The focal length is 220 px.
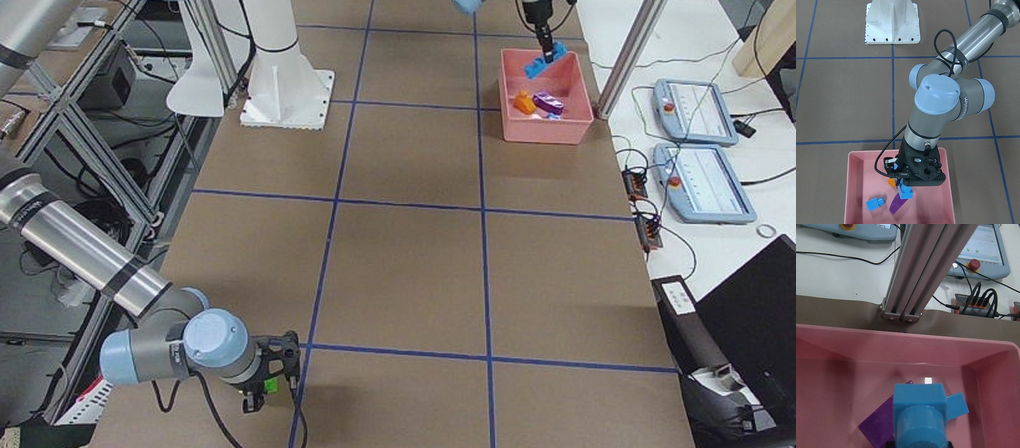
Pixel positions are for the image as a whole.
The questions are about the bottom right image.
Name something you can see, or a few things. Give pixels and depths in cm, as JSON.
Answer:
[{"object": "aluminium post", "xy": [926, 271], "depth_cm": 26.8}, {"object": "wedge", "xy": [879, 425], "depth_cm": 28.2}, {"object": "bar", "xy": [920, 420], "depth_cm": 13.0}]

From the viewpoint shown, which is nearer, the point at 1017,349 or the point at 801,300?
the point at 1017,349

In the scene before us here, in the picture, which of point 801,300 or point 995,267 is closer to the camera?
point 801,300

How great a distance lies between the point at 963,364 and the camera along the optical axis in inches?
14.79

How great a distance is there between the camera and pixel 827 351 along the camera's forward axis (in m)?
0.30

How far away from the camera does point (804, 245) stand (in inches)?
20.67

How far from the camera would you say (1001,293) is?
62.8cm

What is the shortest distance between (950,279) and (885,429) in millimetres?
445

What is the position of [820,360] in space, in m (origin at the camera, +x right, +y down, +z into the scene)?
(-0.133, 0.036, 0.327)

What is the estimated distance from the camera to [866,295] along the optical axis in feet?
1.69

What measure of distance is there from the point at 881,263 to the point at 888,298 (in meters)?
0.27

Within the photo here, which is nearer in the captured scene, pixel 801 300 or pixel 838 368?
pixel 838 368

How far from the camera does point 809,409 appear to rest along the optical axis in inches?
11.69

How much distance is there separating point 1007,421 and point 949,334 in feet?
0.55

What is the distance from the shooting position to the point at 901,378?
0.35 m

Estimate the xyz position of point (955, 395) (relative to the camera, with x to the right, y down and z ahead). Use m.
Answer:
(0.071, 0.089, 0.326)

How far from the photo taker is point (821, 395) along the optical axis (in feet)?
1.01

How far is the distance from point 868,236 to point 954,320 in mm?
319
